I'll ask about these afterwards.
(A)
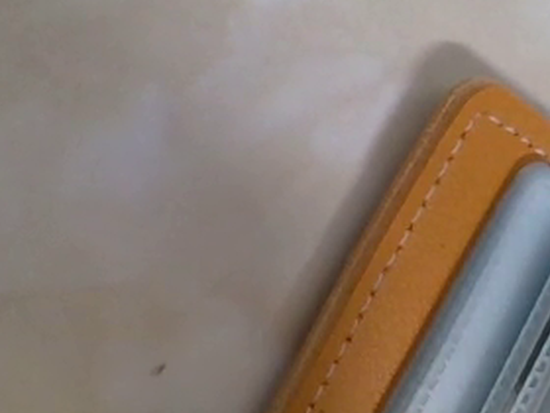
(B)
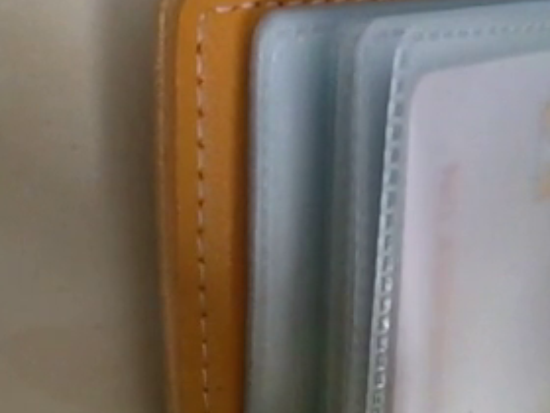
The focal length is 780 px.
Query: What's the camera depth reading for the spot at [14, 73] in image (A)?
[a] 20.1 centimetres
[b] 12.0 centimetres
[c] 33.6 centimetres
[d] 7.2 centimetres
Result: d
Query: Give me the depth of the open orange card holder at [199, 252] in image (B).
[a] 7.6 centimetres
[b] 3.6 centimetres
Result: a
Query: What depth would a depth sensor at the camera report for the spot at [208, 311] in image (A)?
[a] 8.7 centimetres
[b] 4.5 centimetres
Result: a
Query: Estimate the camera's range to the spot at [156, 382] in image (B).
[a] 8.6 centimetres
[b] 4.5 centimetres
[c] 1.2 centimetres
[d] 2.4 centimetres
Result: a
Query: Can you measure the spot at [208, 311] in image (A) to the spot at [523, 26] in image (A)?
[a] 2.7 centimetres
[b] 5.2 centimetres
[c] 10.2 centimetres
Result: b
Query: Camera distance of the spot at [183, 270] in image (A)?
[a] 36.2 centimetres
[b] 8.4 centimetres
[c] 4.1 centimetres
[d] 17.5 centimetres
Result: b
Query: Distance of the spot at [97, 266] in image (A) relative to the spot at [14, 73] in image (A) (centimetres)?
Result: 2.1 centimetres
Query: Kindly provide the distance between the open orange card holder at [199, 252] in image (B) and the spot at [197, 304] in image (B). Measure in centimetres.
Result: 0.5 centimetres
